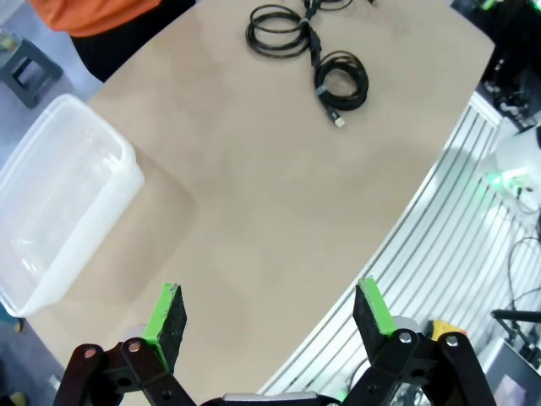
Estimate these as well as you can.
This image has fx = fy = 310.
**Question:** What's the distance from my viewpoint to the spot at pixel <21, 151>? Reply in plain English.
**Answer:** The distance from the camera to the spot at pixel <21, 151> is 15.1 inches.

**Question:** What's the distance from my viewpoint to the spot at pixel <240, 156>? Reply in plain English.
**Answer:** The distance from the camera to the spot at pixel <240, 156> is 19.5 inches.

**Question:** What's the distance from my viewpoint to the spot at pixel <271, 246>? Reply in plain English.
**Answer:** The distance from the camera to the spot at pixel <271, 246> is 18.4 inches.

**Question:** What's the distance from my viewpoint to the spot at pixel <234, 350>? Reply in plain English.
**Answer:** The distance from the camera to the spot at pixel <234, 350> is 17.2 inches.

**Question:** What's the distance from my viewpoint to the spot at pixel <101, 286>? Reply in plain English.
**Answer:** The distance from the camera to the spot at pixel <101, 286> is 17.8 inches.

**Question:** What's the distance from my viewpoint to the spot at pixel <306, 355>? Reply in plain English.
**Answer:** The distance from the camera to the spot at pixel <306, 355> is 22.4 inches.

